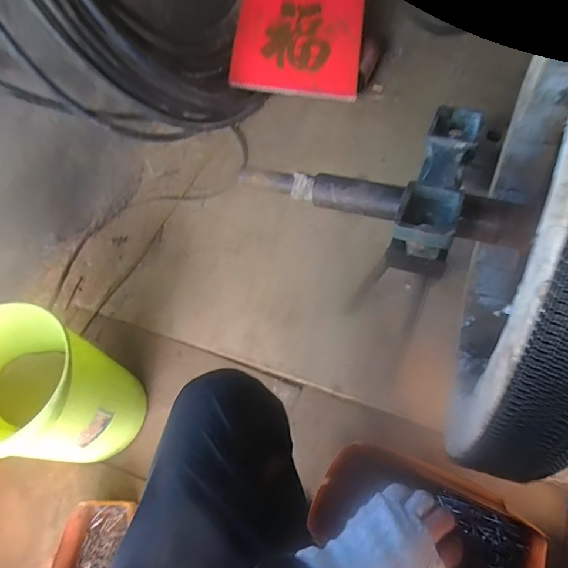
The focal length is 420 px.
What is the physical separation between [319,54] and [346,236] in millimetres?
540

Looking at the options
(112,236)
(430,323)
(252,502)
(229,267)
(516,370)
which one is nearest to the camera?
(516,370)

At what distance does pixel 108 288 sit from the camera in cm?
109.3

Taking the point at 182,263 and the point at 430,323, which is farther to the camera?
the point at 182,263

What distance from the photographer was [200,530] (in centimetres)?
46.0

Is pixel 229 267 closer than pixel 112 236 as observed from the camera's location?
Yes

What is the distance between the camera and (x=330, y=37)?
1.238m

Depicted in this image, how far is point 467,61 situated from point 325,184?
95.7 cm

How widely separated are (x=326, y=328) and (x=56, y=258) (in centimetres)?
67.2

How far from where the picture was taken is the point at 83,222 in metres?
1.177

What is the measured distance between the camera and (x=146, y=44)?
1254mm

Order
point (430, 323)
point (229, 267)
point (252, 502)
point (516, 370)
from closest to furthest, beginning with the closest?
point (516, 370) → point (252, 502) → point (430, 323) → point (229, 267)

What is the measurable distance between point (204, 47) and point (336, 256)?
86.3 centimetres

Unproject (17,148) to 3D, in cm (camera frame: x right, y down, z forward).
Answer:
(-55.0, -27.4, 102.2)

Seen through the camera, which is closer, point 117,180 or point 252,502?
point 252,502

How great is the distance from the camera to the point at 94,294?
111.4 centimetres

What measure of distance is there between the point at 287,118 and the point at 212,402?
37.98 inches

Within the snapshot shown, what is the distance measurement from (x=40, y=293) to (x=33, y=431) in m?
0.523

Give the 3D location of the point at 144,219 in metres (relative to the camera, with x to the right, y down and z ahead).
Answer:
(-0.348, -0.156, 1.176)

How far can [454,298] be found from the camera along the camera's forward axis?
853 millimetres

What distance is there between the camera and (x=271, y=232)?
1114 mm

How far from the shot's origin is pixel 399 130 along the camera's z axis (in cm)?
121.3

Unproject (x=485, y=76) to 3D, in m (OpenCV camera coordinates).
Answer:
(0.582, -0.589, 1.234)
